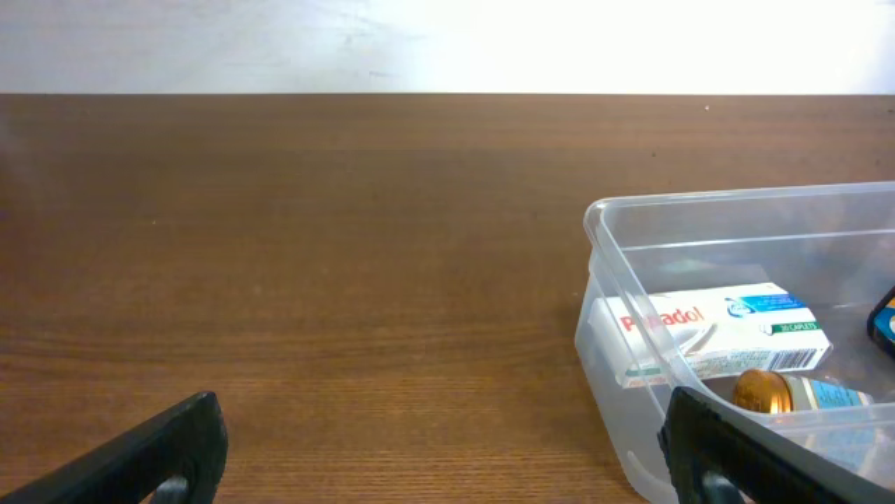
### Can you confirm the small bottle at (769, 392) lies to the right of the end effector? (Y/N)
Y

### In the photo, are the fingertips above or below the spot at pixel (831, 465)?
above

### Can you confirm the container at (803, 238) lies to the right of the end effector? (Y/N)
Y

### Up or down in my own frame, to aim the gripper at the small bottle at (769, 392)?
down

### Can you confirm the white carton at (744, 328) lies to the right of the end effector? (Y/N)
Y

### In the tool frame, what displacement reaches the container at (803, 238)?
21.6 cm right / 4.1 cm down / 18.0 cm forward

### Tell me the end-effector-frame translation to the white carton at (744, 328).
16.8 cm right / 7.9 cm down / 14.1 cm forward

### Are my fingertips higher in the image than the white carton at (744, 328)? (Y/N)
N

